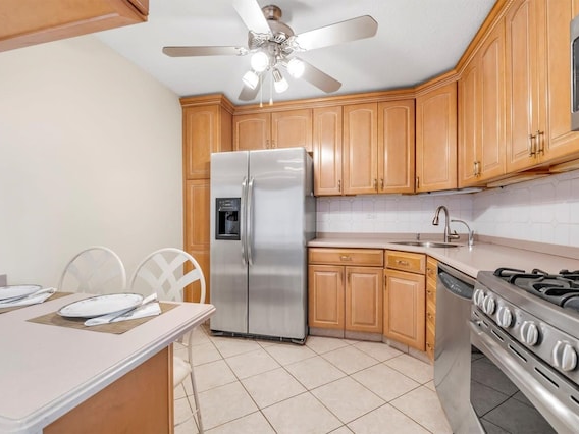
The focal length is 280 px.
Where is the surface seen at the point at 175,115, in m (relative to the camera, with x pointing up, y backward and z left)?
(1.04, -2.88, 1.17)

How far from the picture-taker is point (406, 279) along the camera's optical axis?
229 centimetres

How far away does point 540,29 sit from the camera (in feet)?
4.24

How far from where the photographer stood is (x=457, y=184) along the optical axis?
2413mm

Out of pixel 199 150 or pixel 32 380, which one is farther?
pixel 199 150

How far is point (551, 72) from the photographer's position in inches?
47.7

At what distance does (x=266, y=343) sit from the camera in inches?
99.4

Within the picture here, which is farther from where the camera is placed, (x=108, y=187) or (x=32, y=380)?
(x=108, y=187)

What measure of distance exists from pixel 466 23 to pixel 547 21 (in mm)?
710

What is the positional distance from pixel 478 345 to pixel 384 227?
200 centimetres

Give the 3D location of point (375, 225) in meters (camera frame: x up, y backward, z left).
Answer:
(-0.09, -3.08, -0.95)

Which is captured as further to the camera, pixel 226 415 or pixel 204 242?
pixel 204 242

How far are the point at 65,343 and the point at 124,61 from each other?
2.29 meters

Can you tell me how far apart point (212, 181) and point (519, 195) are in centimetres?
248

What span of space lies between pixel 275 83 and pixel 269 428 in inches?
81.3

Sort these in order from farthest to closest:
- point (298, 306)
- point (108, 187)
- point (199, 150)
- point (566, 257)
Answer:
point (199, 150), point (298, 306), point (108, 187), point (566, 257)

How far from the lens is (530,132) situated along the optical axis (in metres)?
1.38

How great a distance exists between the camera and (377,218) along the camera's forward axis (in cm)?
308

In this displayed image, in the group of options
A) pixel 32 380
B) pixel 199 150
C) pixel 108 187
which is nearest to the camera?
pixel 32 380

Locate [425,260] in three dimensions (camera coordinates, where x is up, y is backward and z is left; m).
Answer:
(-0.33, -2.14, -1.04)

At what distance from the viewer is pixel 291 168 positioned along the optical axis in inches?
99.1

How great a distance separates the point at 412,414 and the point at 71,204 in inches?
95.4

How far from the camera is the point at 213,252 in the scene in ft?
8.74
